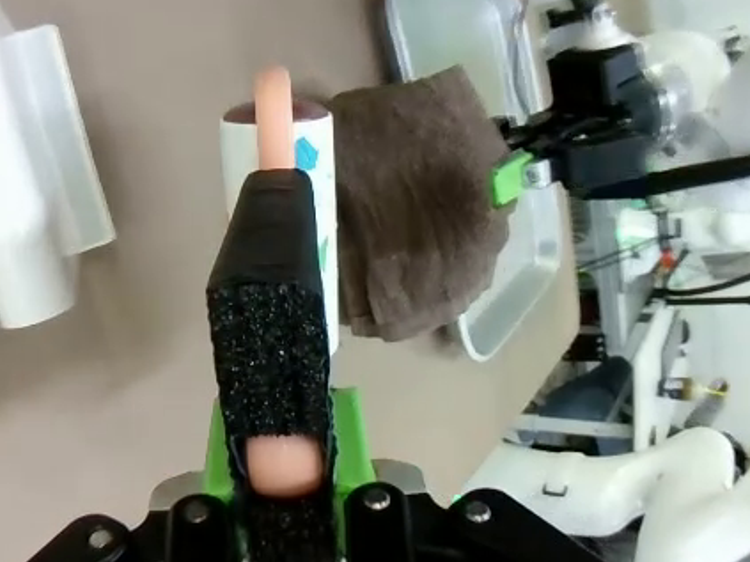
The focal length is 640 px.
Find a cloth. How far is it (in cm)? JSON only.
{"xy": [421, 146], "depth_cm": 33.7}
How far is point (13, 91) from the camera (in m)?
0.198
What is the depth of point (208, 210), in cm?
36.7
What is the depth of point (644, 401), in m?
1.958
